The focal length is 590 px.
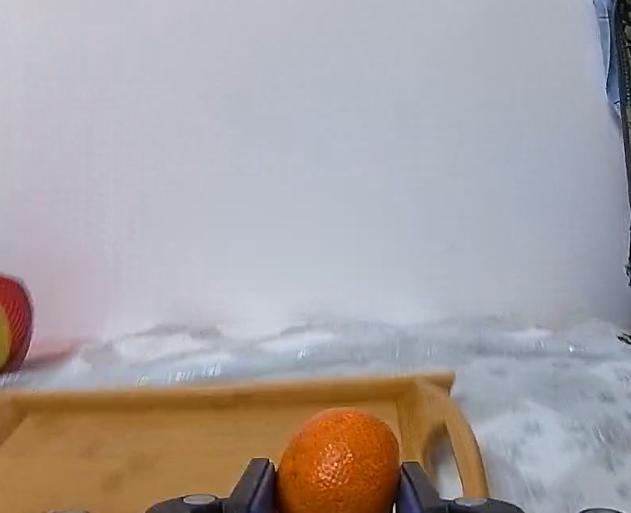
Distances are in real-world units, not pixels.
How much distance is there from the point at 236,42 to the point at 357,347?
386mm

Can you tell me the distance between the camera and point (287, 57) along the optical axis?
67.6 cm

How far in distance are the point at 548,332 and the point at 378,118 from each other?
1.013 ft

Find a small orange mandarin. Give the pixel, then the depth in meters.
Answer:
(338,477), 0.121 meters

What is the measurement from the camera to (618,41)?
1.986 feet

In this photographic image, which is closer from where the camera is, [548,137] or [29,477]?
[29,477]

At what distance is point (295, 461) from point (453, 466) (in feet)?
0.751

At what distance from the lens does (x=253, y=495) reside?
0.374 feet

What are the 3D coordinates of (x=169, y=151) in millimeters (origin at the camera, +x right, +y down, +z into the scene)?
(-177, -131, 708)

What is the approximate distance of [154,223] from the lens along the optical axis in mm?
728

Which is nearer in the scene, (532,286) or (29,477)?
(29,477)

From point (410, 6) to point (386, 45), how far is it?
56mm

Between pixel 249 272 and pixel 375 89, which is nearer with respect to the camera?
pixel 375 89

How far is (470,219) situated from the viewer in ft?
2.307

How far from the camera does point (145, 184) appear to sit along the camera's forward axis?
71.8 cm

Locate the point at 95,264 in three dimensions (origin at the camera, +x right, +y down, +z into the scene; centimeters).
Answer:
(-28.7, 0.6, 74.2)

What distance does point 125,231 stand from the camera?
0.731 metres

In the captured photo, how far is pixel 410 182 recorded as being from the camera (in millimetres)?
699
